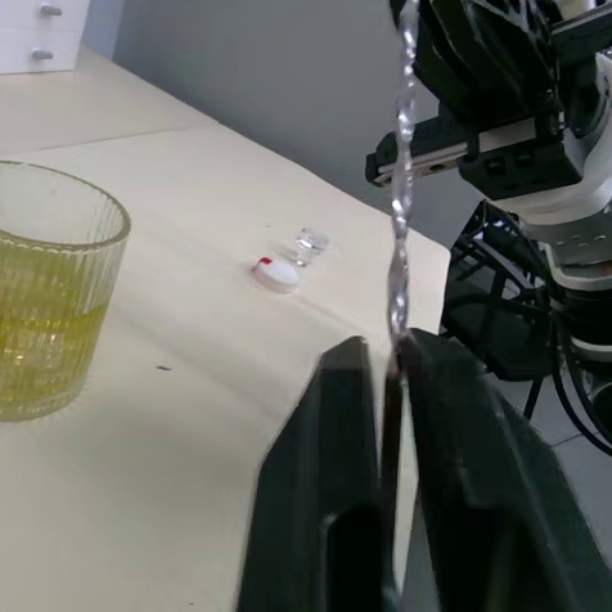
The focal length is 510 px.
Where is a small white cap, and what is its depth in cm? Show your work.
Location: (275, 274)
Endpoints: (255, 267), (298, 282)
Apparent span = √((298 - 255)² + (282 - 267)²) = 46 px
Actual span ≈ 3.9 cm
Distance from the camera = focal length · actual span / apparent span = 510 · 3.9 / 46 = 43.2 cm
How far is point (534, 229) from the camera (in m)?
0.25
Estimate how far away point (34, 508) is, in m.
0.20
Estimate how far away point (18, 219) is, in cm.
23.0
